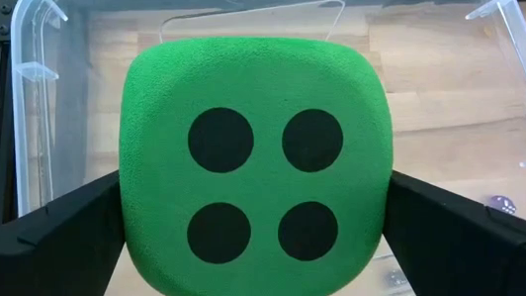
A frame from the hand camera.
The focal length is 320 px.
How far is the bright green die near (258, 167) from where the fingertips are?
25 mm

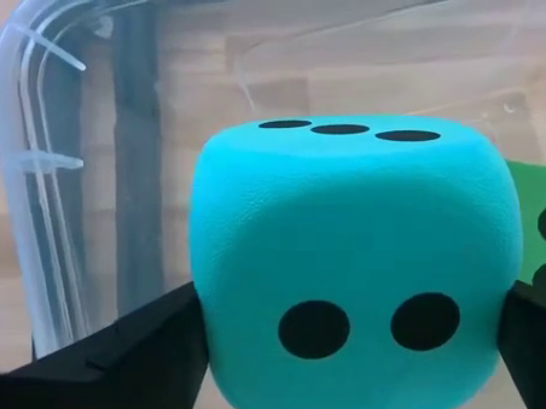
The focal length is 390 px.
How far is the teal die near (347, 272) from where the fingertips are?
28 mm

